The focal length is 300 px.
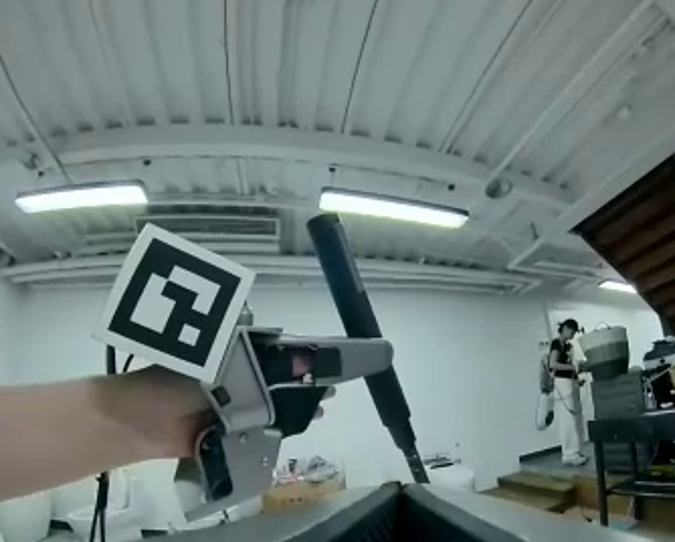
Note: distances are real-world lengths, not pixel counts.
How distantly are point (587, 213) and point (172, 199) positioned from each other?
4633 millimetres

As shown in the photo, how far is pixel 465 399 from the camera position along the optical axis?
12.548 feet

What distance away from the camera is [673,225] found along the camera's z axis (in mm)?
2382

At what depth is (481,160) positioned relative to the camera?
2.907 metres

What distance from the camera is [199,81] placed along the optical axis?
2.204m

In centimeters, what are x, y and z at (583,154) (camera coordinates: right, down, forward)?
(255.4, -136.4, 260.0)

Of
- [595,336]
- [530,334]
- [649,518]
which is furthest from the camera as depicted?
[530,334]

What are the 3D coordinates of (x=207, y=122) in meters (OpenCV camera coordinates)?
(-1.148, -1.292, 2.558)

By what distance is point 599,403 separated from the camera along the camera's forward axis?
7.632 feet

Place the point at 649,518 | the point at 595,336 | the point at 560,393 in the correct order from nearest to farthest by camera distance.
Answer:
the point at 649,518 → the point at 595,336 → the point at 560,393

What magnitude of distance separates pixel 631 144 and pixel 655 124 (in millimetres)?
356

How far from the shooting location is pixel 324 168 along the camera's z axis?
306.7 centimetres

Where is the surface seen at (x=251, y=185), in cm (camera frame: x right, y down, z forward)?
(-90.9, -90.6, 324.7)

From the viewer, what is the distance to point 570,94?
2.031 metres

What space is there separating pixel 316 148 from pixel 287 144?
0.238 meters

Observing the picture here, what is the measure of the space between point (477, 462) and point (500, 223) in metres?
3.403

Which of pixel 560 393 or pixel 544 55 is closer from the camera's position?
pixel 544 55

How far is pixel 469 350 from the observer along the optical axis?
415.6 centimetres

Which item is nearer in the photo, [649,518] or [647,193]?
[649,518]

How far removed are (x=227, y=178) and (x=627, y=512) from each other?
5207mm

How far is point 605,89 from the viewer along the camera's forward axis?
6.244ft

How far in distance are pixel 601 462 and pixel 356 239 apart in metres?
3.711
